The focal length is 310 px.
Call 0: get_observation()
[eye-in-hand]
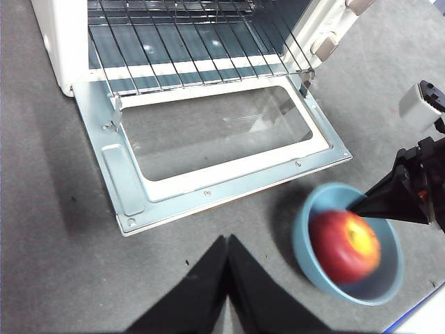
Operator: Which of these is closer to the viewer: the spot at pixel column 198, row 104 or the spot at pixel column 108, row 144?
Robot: spot at pixel column 108, row 144
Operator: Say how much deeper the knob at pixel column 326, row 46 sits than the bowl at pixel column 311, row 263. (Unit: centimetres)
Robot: 13.1
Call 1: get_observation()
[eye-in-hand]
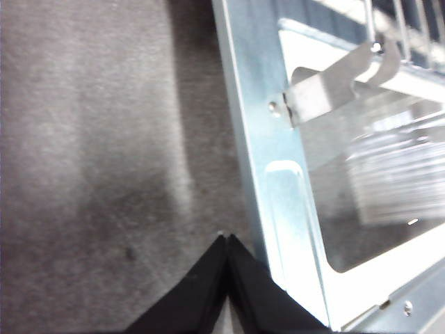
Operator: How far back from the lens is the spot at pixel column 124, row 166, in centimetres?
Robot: 12.9
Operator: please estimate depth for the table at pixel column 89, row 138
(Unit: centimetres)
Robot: 12.3
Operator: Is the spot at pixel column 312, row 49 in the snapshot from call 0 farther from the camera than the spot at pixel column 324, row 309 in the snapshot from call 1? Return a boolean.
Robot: True
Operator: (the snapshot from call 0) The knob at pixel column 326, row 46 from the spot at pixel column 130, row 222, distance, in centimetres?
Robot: 34.4
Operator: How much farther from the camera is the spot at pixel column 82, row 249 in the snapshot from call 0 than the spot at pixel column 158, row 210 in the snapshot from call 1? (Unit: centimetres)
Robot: 15.2
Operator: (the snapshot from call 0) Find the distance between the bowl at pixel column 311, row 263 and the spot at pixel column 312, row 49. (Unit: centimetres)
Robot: 29.3
